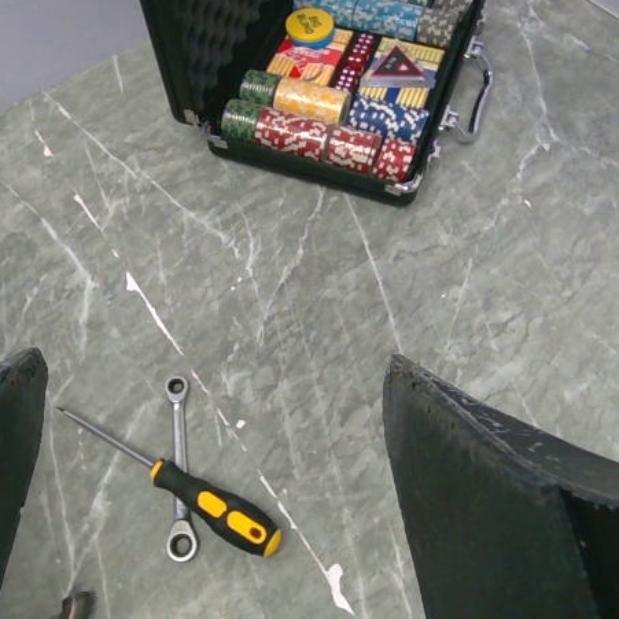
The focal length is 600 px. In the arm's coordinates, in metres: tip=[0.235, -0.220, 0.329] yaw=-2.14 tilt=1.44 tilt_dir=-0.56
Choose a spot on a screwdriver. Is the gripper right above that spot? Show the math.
Screwdriver: pixel (234, 516)
Spot straight below the gripper: (255, 546)
Error right in the picture ≈ -0.014 m
Error up in the picture ≈ 0.018 m
Picture right, in the arm's axes = (cos(yaw), sin(yaw)) = (cos(-2.14), sin(-2.14)) = (-0.539, -0.842)
Picture up, in the arm's axes = (-sin(yaw), cos(yaw)) = (0.842, -0.539)
Move = error right × picture right + error up × picture up = -0.014 × (-0.539, -0.842) + 0.018 × (0.842, -0.539) = (0.023, 0.002) m
Target = tip + move = (0.235, -0.220) + (0.023, 0.002) = (0.258, -0.218) m
Distance to move = √(0.023² + 0.002²) = 0.023 m
Lined up (within 0.02 m)? 0.023 ≥ 0.02, so no
